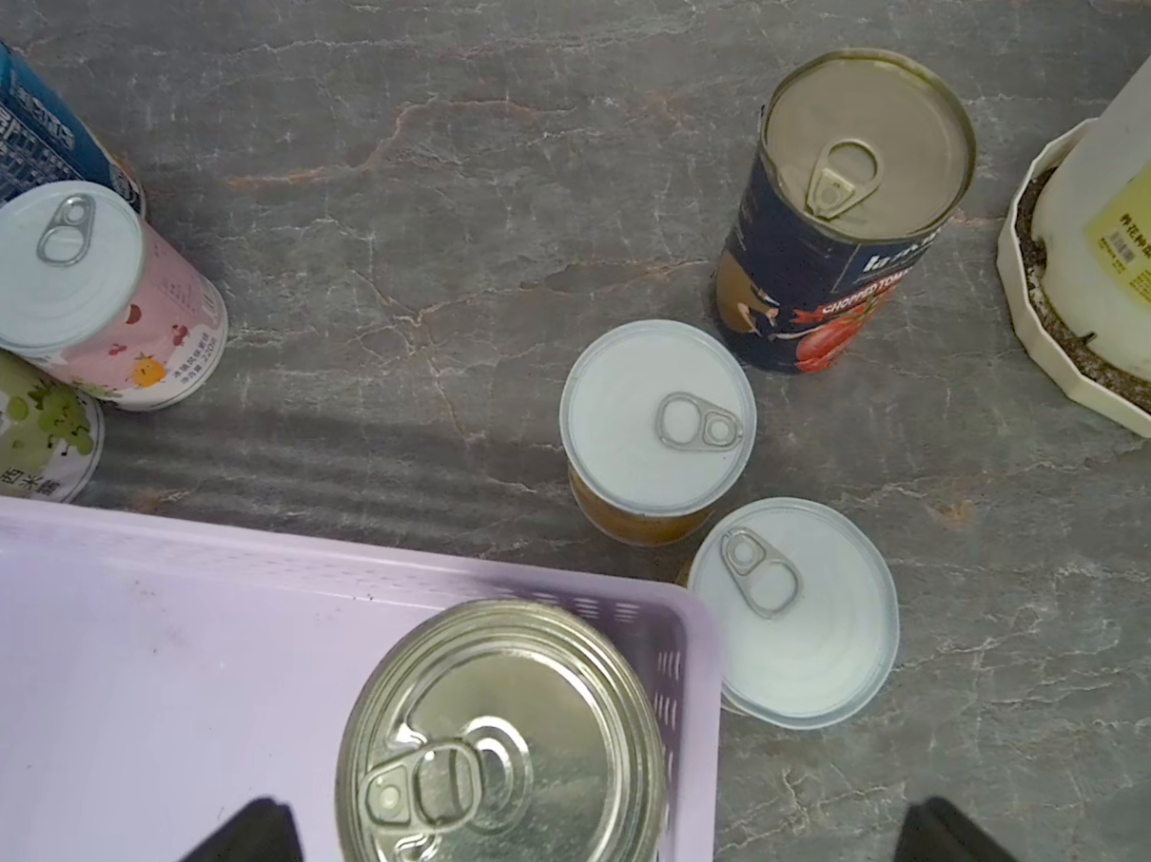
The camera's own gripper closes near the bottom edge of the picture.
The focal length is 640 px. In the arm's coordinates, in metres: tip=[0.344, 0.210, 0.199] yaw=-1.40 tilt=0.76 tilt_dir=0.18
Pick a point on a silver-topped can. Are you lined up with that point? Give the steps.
Silver-topped can: at (500, 783)
Spot straight below the gripper: (595, 778)
Gap right in the image ≈ -0.025 m
Gap up in the image ≈ -0.002 m
Image right, in the arm's axes = (cos(yaw), sin(yaw)) = (cos(-1.40), sin(-1.40)) = (0.170, -0.985)
Image up, in the arm's axes = (-sin(yaw), cos(yaw)) = (0.985, 0.170)
Move = gap right × image right + gap up × image up = -0.025 × (0.170, -0.985) + (-0.002) × (0.985, 0.170) = (-0.006, 0.024) m
Target = tip + move = (0.344, 0.210) + (-0.006, 0.024) = (0.338, 0.234) m
Distance to move = √((-0.006)² + 0.024²) = 0.025 m
Lined up (within 0.02 m)? 0.025 ≥ 0.02, so no
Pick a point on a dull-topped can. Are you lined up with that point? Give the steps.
Dull-topped can: at (82, 292)
Spot straight below the gripper: (595, 778)
Gap right in the image ≈ -0.209 m
Gap up in the image ≈ 0.162 m
Image right, in the arm's axes = (cos(yaw), sin(yaw)) = (cos(-1.40), sin(-1.40)) = (0.170, -0.985)
Image up, in the arm's axes = (-sin(yaw), cos(yaw)) = (0.985, 0.170)
Move = gap right × image right + gap up × image up = -0.209 × (0.170, -0.985) + 0.162 × (0.985, 0.170) = (0.124, 0.233) m
Target = tip + move = (0.344, 0.210) + (0.124, 0.233) = (0.468, 0.443) m
Distance to move = √(0.124² + 0.233²) = 0.264 m
Lined up (within 0.02 m)? 0.264 ≥ 0.02, so no
